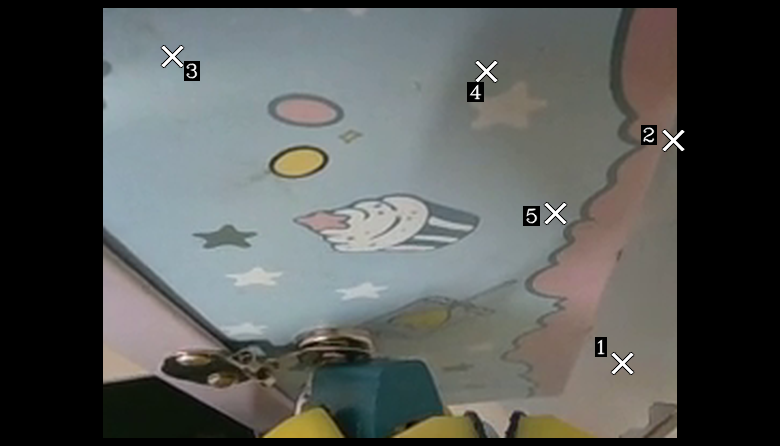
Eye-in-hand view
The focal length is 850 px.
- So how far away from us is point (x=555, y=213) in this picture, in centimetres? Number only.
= 9.0
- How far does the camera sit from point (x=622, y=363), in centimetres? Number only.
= 27.2
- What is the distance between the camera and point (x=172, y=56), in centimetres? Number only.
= 6.5
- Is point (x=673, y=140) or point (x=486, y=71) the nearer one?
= point (x=486, y=71)
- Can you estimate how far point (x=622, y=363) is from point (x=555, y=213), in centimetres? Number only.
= 19.6
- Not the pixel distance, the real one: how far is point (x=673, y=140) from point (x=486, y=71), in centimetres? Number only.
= 14.7
